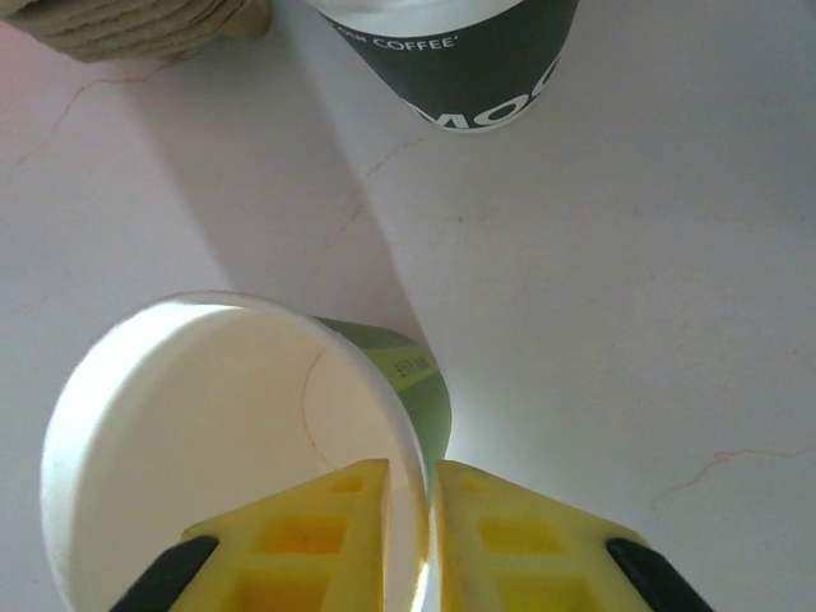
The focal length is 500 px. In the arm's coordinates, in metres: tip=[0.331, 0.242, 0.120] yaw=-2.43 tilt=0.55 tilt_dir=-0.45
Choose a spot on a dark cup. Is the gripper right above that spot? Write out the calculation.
Dark cup: at (459, 65)
Spot straight below the gripper: (412, 485)
Gap right in the picture ≈ 0.004 m
Gap up in the picture ≈ 0.095 m
Picture right, in the arm's axes = (cos(yaw), sin(yaw)) = (cos(-2.43), sin(-2.43)) = (-0.757, -0.653)
Picture up, in the arm's axes = (-sin(yaw), cos(yaw)) = (0.653, -0.757)
Move = gap right · picture right + gap up · picture up = 0.004 · (-0.757, -0.653) + 0.095 · (0.653, -0.757) = (0.059, -0.075) m
New position = tip + move = (0.331, 0.242) + (0.059, -0.075) = (0.390, 0.167) m
Distance to move = √(0.059² + (-0.075)²) = 0.095 m
Lined up (within 0.02 m)? 0.095 ≥ 0.02, so no
